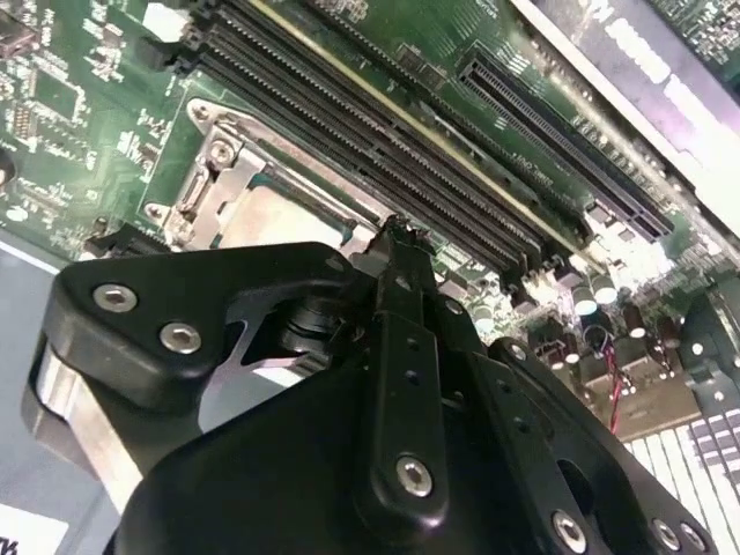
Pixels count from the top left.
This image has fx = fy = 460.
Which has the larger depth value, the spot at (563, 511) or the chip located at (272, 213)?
The chip located at (272, 213).

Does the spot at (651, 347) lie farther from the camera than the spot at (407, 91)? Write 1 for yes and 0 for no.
1

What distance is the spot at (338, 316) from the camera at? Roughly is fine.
4 in.

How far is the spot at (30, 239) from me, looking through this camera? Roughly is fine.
8 in.

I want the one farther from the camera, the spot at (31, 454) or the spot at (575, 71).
The spot at (31, 454).

